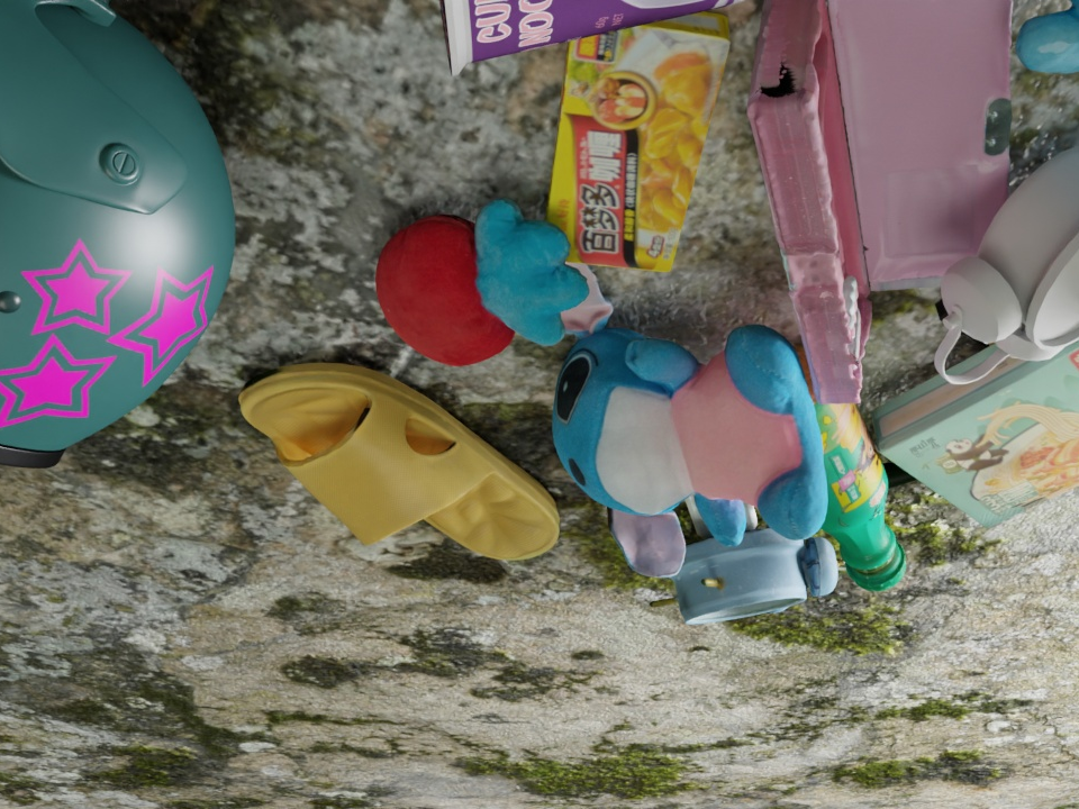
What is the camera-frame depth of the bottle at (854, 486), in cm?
72.5
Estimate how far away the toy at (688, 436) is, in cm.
62.8
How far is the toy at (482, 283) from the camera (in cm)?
57.7
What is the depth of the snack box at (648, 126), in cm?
53.8
